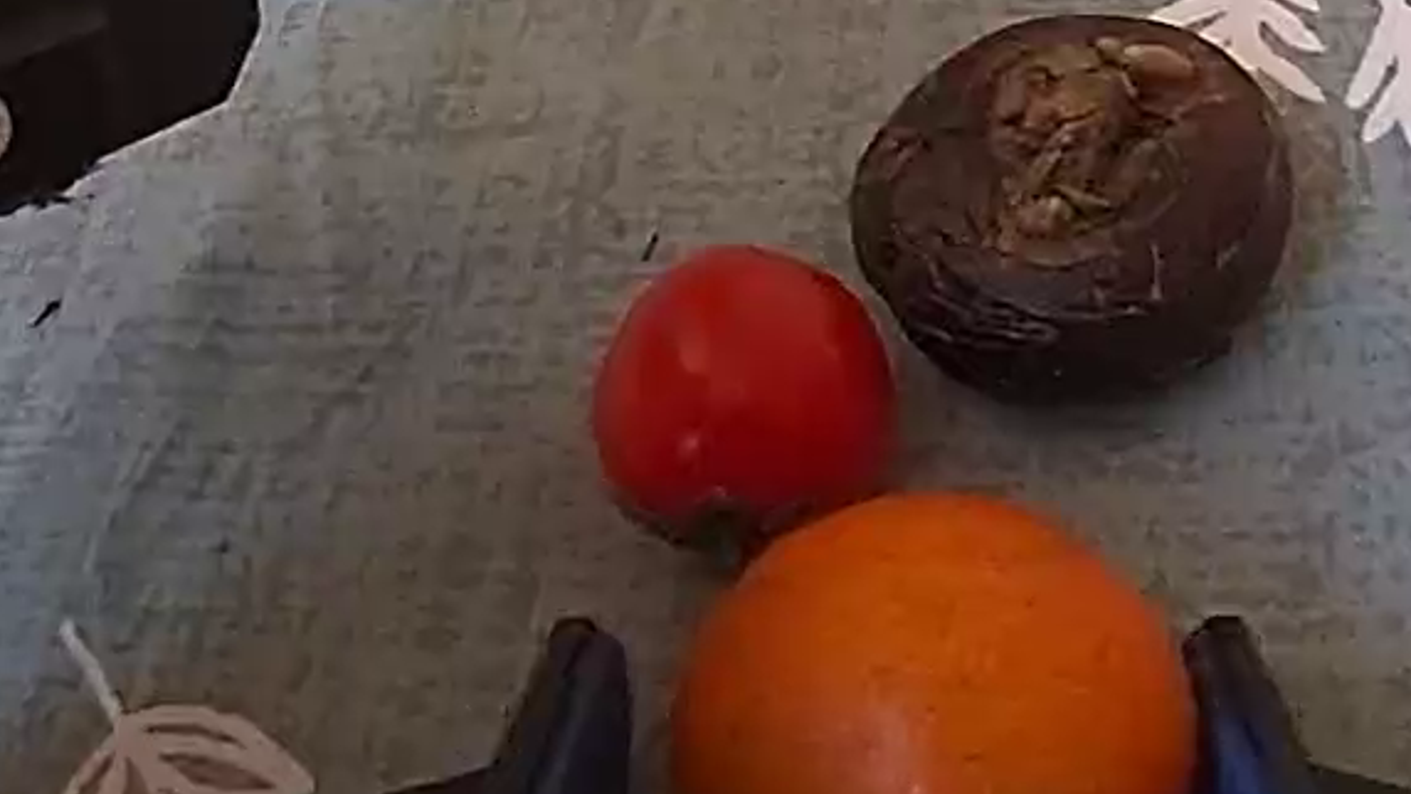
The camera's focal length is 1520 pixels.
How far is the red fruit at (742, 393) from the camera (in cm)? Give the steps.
Physical size ~ 2.7 cm
Endpoints: (593, 393), (891, 393)
Apparent size = 891 - 593 = 298 px
Distance from the camera = focal length * physical size / apparent size = 1520 * 2.7 / 298 = 13.8 cm
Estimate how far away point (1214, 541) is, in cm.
13.5
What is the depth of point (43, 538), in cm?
14.9
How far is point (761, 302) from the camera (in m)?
0.132
